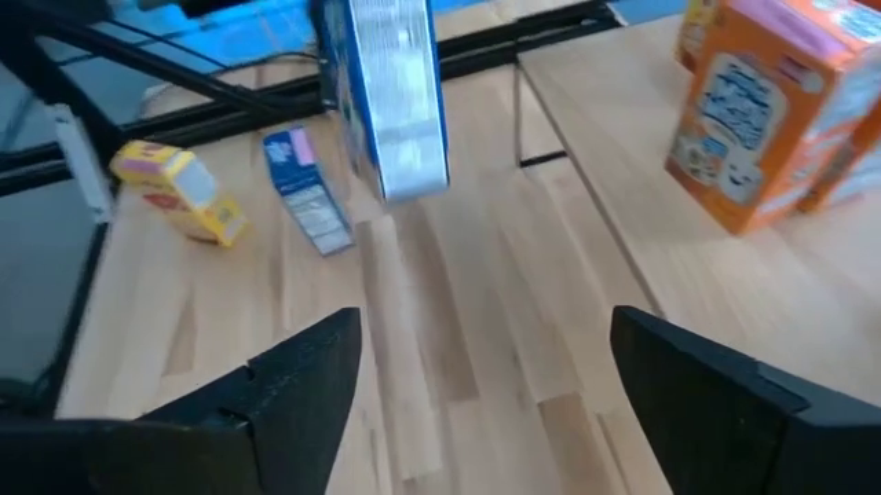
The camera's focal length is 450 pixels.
Tell me the horizontal and vertical moves to align the end effector with the orange cereal box at (851, 176). (in mm) Leave out the unit. Use signs: + is right and down.
(219, -5)
How far ahead of the fingertips is the orange cereal box at (851, 176), measured along the gripper's pointing direction? (in mm) Leave out the unit.
155
Left of the end effector or right of it, where's the blue cereal box at (295, 167)?
left
What is the remaining forward travel for the fingers to reach the blue cereal box at (295, 167)? (in mm) Leave out the unit.
312
